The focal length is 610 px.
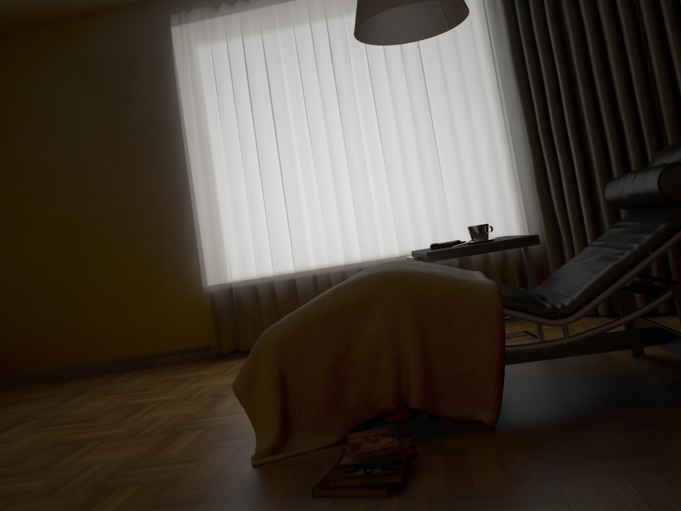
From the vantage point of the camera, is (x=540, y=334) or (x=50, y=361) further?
(x=50, y=361)

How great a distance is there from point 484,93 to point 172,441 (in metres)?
2.59

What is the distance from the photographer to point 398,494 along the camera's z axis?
5.00ft

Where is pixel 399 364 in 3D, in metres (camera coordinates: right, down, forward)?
(0.18, 0.33, 1.91)

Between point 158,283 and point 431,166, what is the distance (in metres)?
1.95

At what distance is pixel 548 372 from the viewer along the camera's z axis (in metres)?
2.39

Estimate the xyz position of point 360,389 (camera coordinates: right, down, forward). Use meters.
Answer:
(0.06, 0.42, 1.95)

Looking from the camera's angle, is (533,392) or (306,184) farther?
(306,184)

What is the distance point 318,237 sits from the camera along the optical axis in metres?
3.84

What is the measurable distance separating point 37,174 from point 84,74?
764 millimetres

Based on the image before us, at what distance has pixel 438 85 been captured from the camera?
12.1 feet

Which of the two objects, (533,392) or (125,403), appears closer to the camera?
(533,392)

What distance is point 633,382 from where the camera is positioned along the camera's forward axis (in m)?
2.10

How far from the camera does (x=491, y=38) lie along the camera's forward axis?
3617mm

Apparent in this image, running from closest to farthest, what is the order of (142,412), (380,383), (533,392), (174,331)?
1. (380,383)
2. (533,392)
3. (142,412)
4. (174,331)

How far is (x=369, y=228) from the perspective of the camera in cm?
377

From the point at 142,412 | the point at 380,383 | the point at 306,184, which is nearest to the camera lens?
the point at 380,383

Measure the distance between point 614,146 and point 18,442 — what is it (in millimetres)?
3125

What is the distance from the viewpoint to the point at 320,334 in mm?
1966

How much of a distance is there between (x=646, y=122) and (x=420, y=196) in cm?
132

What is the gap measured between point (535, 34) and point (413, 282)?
2150mm

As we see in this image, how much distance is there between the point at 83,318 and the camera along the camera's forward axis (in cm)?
418

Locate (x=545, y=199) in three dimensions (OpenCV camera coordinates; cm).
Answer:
(119, -33, 353)
